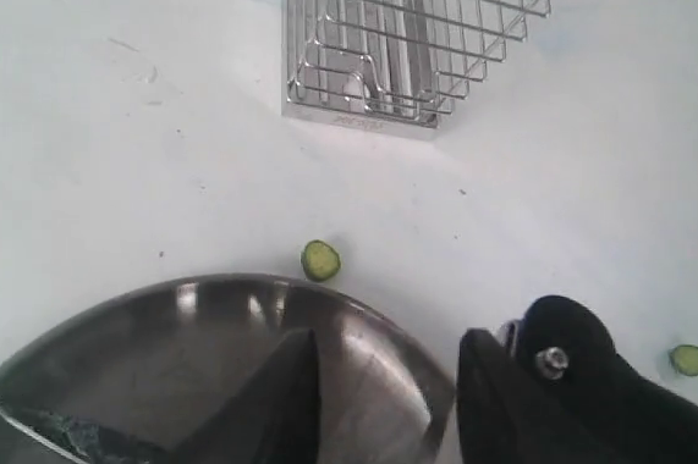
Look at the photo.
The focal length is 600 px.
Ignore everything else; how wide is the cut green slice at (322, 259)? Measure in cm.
2.1

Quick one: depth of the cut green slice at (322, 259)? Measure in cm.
31.5

